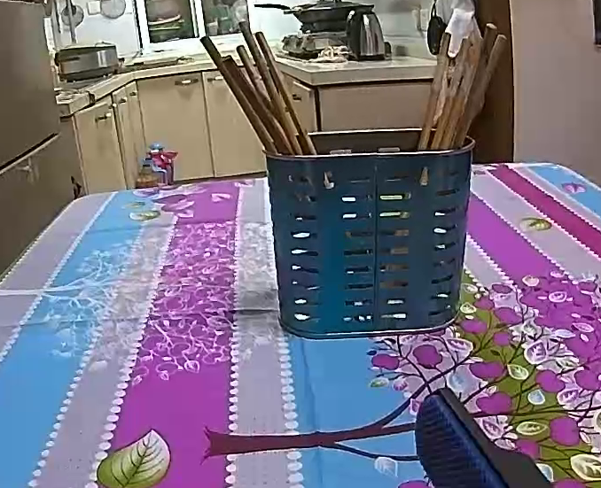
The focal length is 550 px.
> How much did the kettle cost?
Can't tell from the photo.
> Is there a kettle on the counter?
Yes, there is.
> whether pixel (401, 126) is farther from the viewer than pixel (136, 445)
Yes
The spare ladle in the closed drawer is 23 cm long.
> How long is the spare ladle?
23 cm
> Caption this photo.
A slotted holder of chopsticks stands on a colorful patterned tablecloth in a kitchen.
